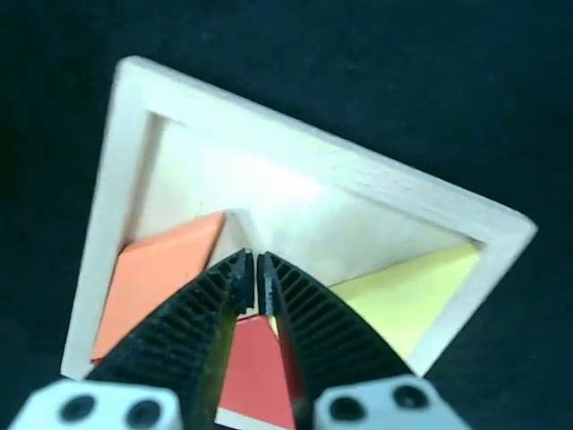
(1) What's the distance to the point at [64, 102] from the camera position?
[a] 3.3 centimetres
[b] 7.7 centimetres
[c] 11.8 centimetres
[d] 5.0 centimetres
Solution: c
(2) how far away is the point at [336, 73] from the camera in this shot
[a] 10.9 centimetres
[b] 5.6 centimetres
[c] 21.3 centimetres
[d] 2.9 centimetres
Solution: a
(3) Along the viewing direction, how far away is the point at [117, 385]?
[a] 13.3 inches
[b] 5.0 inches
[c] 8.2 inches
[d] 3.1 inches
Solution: d
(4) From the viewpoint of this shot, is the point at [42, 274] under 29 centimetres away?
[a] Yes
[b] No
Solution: a
